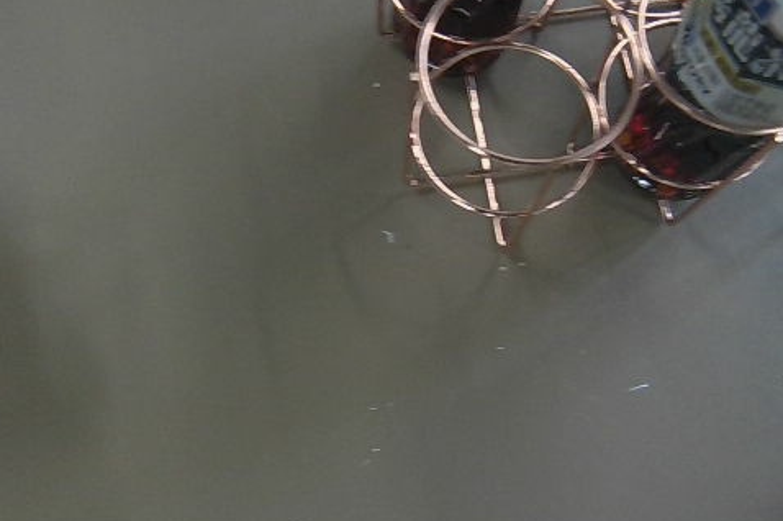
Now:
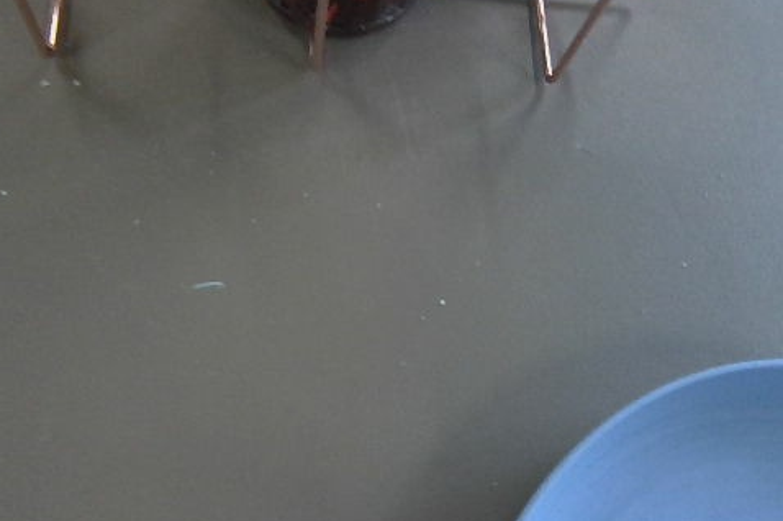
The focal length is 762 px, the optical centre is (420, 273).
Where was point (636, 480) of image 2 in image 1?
out of view
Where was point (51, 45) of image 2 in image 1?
[501, 243]
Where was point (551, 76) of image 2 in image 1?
out of view
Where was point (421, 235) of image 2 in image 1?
[764, 328]
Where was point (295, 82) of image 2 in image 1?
[655, 234]
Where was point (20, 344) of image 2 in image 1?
[540, 444]
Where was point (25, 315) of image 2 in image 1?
[537, 425]
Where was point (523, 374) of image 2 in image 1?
out of view
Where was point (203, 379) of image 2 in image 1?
[653, 449]
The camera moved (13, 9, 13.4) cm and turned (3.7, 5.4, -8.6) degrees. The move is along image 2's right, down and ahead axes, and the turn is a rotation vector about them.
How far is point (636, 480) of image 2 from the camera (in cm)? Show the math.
Match in image 1: out of view, so can't triangulate
Depth by eye ≈ 24.1 cm
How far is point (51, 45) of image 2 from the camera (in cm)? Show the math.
Match in image 1: (501, 243)
Lens distortion: small
Corrected for the turn = (501, 243) rotated by (-3.7, -5.4, 8.6) degrees = (429, 299)
Disparity in x = 429 − 51 = 378 px
Pixels from centre = 429 − 420 = 9 px
Depth = (focal length × move right − pixels from centre × move ahead) ÷ disparity = (762 × 13 − 9 × 13.4) ÷ 378 = (9906 − 120.6) ÷ 378 = 9785.4 ÷ 378 = 25.9 cm
